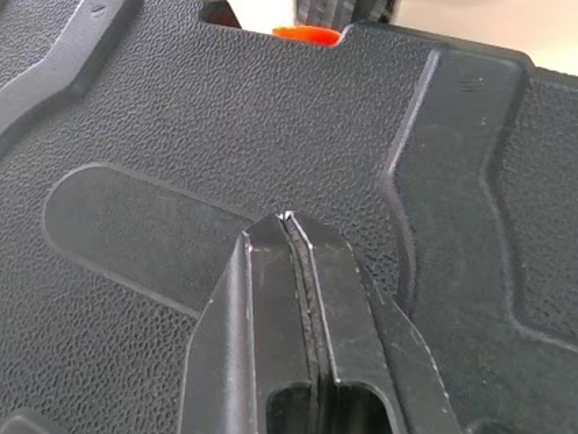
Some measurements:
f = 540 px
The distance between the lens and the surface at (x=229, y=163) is 11.9 centimeters.
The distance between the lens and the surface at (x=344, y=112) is 12.1 centimeters.
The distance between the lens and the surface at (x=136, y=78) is 13.5 centimeters.
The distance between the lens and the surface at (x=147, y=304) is 10.6 centimeters.
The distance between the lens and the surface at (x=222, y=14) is 14.3 centimeters.
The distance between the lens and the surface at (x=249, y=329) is 6.4 centimeters.
